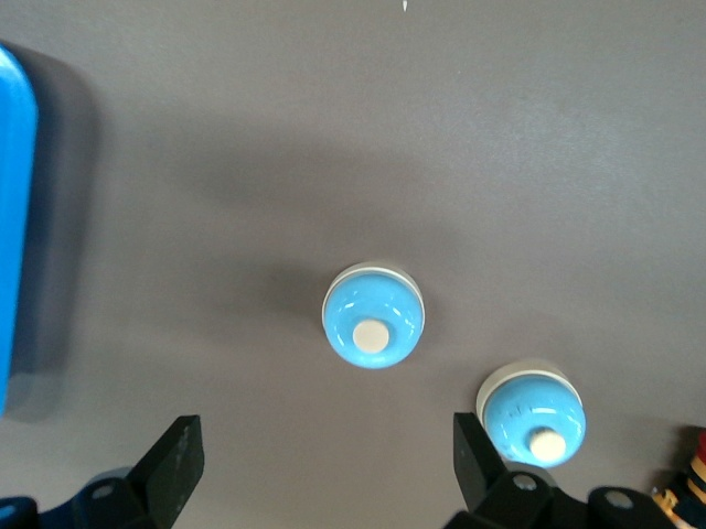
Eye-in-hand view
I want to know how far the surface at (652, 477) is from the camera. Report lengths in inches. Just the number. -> 11.2
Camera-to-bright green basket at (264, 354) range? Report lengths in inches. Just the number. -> Not found
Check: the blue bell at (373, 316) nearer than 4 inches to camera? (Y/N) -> N
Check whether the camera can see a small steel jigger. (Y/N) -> N
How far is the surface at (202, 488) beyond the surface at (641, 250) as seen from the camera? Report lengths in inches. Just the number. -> 2.9
